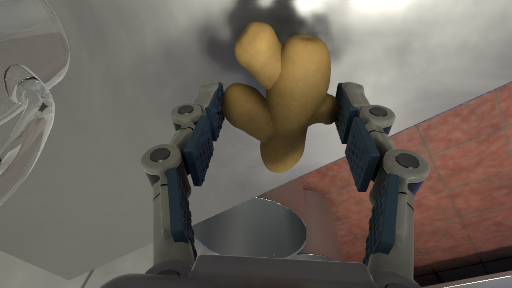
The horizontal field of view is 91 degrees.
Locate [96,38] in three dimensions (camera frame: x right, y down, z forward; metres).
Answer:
(-0.135, -0.089, 0.213)

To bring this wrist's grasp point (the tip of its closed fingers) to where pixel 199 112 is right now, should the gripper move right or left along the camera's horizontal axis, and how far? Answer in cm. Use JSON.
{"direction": "left", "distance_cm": 3.9}

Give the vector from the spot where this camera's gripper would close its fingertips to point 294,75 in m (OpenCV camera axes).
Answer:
(0.005, -0.015, -0.021)

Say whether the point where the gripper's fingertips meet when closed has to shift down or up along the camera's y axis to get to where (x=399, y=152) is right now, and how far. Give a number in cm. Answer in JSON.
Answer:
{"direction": "down", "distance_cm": 2.0}

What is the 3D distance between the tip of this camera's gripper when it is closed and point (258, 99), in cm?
1.3

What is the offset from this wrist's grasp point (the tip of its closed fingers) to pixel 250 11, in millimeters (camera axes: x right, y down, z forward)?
(-17, -83, 53)

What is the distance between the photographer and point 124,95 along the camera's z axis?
24.6 centimetres

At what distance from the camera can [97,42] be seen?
215mm

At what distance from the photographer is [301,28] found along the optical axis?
19.5cm

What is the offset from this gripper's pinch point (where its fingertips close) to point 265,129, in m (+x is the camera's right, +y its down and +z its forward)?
(-0.007, 0.009, 0.004)

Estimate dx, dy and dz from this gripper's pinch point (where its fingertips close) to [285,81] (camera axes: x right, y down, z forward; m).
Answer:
(0.002, -0.013, -0.018)

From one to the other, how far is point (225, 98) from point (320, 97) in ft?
0.164

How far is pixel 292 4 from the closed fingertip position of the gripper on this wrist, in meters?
0.099

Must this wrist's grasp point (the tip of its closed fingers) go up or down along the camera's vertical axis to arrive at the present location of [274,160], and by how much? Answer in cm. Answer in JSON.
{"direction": "down", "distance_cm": 2.7}

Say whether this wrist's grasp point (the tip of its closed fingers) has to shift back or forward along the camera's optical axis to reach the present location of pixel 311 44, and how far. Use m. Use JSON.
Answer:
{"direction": "back", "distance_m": 0.026}

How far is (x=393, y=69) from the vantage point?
0.686 feet

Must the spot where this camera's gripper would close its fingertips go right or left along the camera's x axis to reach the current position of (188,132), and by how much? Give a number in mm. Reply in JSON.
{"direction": "left", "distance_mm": 42}

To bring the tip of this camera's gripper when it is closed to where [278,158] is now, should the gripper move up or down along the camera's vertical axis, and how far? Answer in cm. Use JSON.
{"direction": "down", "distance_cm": 2.6}

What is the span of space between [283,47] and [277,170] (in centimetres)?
7.7

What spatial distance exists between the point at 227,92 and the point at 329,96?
5.4 centimetres
